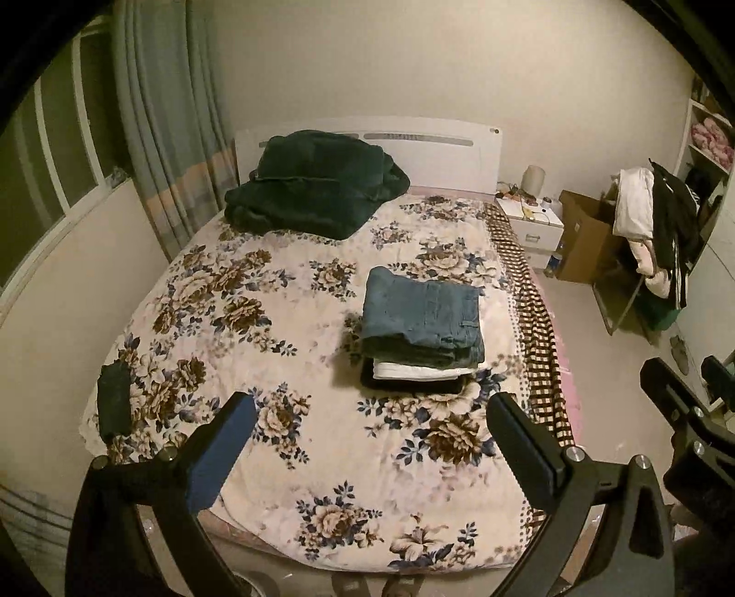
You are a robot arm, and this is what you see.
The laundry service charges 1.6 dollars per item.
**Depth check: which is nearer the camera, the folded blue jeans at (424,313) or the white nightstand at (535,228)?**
the folded blue jeans

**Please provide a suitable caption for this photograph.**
A robot with two dark grippers faces a bedroom scene featuring a floral bedspread and a neat stack of clothes.

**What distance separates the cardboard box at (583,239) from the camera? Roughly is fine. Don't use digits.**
fifty-seven inches

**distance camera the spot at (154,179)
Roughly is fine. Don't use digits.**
forty-one inches

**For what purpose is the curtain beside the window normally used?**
It is normally used to block light and provide privacy.

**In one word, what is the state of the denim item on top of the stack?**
Folded

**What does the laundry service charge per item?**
1.6 dollars

